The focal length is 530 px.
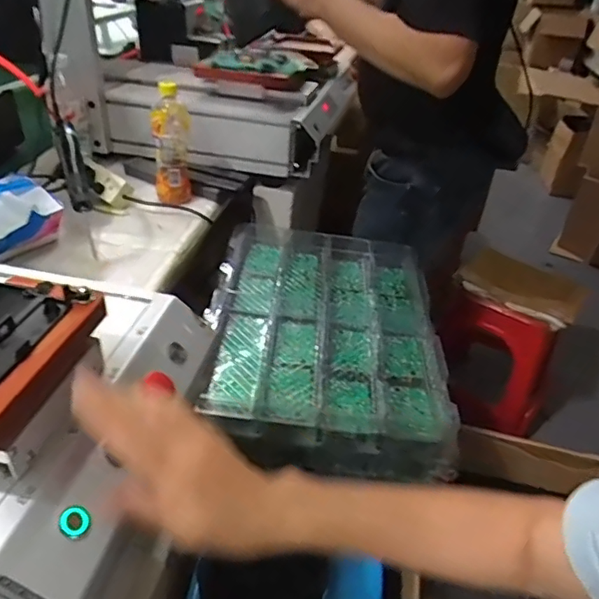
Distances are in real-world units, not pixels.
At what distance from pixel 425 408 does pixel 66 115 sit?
2.640 ft

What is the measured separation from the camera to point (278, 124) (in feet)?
3.315

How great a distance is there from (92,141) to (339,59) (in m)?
0.622

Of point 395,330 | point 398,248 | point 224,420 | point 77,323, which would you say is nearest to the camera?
point 77,323

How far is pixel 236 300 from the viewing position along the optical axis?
0.874 metres

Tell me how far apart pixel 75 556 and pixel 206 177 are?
0.804 metres

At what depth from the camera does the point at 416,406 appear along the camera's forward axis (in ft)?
2.424

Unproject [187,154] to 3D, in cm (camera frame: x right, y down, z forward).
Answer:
(-21.1, -27.4, 100.7)

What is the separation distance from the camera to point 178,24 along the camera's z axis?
116.2 cm

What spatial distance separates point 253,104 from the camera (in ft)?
3.472

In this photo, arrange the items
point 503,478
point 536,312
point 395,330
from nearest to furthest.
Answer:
point 395,330 < point 503,478 < point 536,312

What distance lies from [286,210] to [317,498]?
781mm

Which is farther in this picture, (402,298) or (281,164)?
(281,164)

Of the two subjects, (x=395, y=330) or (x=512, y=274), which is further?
(x=512, y=274)

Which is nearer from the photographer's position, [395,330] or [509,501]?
[509,501]

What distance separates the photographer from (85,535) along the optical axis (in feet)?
1.163

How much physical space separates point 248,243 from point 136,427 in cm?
70.3

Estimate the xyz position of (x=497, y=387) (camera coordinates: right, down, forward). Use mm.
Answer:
(637, 283, 1699)

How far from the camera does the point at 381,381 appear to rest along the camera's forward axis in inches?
29.97

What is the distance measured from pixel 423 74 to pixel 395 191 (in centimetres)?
30.4

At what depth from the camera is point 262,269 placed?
97.9cm

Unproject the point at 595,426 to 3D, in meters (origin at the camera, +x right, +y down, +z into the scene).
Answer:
(1.004, 0.431, 1.784)

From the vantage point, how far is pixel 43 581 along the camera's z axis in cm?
32.6
